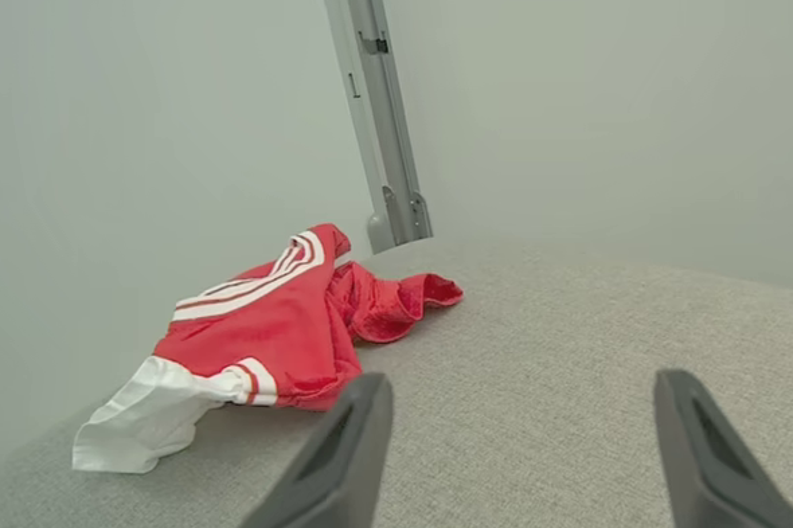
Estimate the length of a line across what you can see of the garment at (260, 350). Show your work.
Physical span: about 23.0 cm
Endpoints: (72, 457), (384, 281)
Apparent span = sqrt((384 - 72)^2 + (457 - 281)^2) = 358 px
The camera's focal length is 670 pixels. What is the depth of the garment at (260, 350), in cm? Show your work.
Distance = focal length * physical span / apparent span = 670 * 23.0 / 358 = 43.0 cm
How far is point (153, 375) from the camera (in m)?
0.341
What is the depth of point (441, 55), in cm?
101.9
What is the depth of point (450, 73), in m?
1.024
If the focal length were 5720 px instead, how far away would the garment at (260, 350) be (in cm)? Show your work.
Distance = focal length * physical span / apparent span = 5720 * 23.0 / 358 = 367.5 cm
